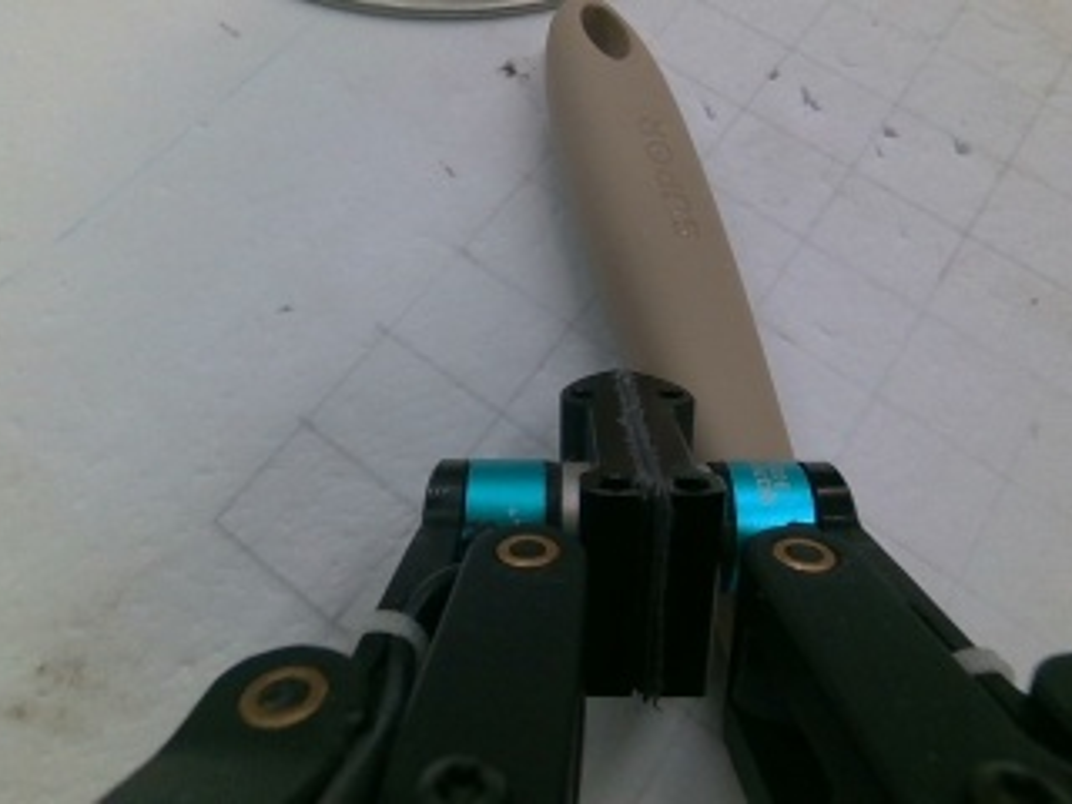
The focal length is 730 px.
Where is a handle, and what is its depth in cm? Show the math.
Position in the image: (641, 192)
Edge pixels: (595, 257), (719, 216)
Size in the image = √((719 − 595)² + (257 − 216)²) = 131 px
Physical size ≈ 1.9 cm
Distance = focal length × physical size / size in the image = 730 × 1.9 / 131 = 10.6 cm
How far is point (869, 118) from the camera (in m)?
0.142
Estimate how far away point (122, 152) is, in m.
0.133
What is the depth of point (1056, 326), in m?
0.126
